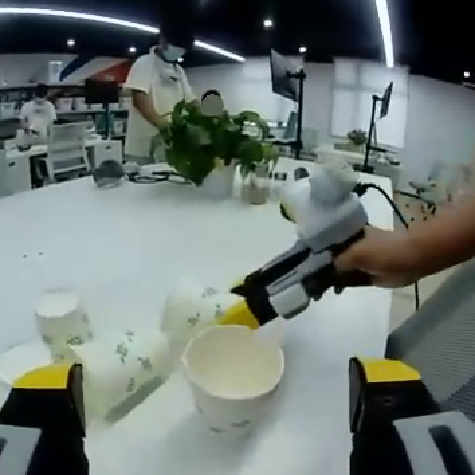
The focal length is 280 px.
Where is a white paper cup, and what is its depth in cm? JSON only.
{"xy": [235, 369], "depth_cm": 20.4}
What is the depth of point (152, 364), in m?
0.244
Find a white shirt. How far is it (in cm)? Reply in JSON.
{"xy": [154, 77], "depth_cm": 151.5}
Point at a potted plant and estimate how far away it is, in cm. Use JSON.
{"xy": [204, 145], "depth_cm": 76.4}
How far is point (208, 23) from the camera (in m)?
4.017
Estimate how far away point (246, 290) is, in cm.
32.9
